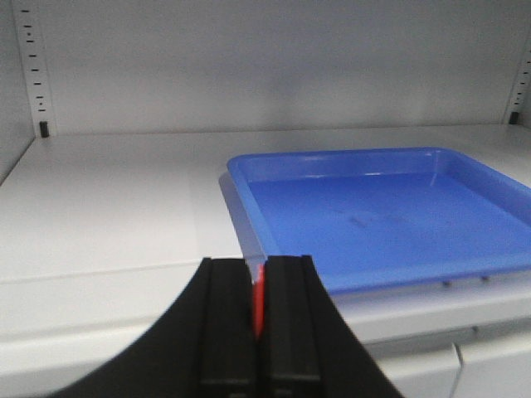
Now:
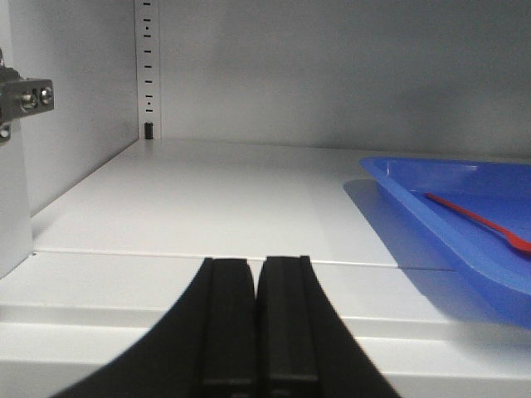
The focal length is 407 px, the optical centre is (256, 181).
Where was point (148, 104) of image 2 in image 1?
[40, 104]
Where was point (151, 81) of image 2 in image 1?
[40, 83]
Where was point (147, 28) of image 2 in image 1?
[29, 34]
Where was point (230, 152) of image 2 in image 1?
[124, 146]
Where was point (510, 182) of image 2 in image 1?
[337, 166]
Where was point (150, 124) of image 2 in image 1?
[45, 123]
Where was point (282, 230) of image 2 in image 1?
[165, 232]
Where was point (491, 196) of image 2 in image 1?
[324, 177]
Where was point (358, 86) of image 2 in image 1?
[233, 78]
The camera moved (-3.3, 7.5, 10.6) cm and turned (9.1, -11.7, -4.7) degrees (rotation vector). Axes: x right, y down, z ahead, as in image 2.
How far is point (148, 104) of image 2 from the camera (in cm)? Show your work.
Same point in image 1: (40, 104)
Lens distortion: small
Corrected for the turn = (40, 104) rotated by (-9.1, 11.7, 4.7) degrees = (144, 161)
Disparity in y = 161 - 104 = 57 px
Pixels from centre = 161 - 181 = -20 px
Depth = (focal length · move down - pixels from centre · move ahead) / disparity = (407 · 7.5 - (-20) · 10.6) / 57 = (3052.5 - (-212)) / 57 = 3264.5 / 57 = 57.3 cm
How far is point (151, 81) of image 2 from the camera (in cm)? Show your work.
Same point in image 1: (40, 83)
Lens distortion: small
Corrected for the turn = (40, 83) rotated by (-9.1, 11.7, 4.7) degrees = (147, 142)
Disparity in y = 142 - 81 = 61 px
Pixels from centre = 142 - 181 = -39 px
Depth = (focal length · move down - pixels from centre · move ahead) / disparity = (407 · 7.5 - (-39) · 10.6) / 61 = (3052.5 - (-413.4)) / 61 = 3465.9 / 61 = 56.8 cm
